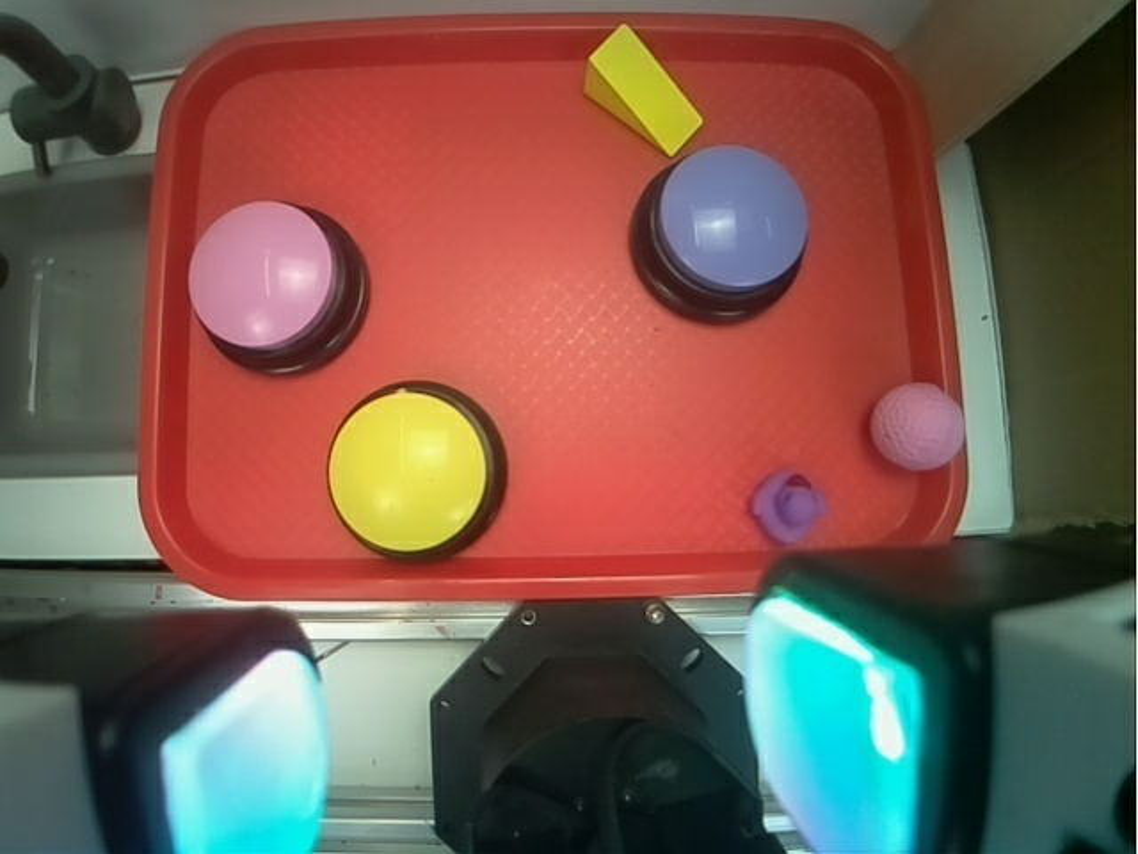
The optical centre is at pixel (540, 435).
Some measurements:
What are the camera-frame x, y, z coordinates of the pink ball, in centimetres? The axes are x right, y down, z forward.
Answer:
(17.3, -0.4, 26.1)
What is the position of the yellow wedge in centimetres, measured from the camera along the axes x right, y down, z forward?
Answer:
(5.3, -18.2, 29.8)
Taking the camera as the origin, where is the small purple duck? Express it as x, y, z in centimetres along x right, y down, z forward.
Answer:
(11.8, 3.3, 27.7)
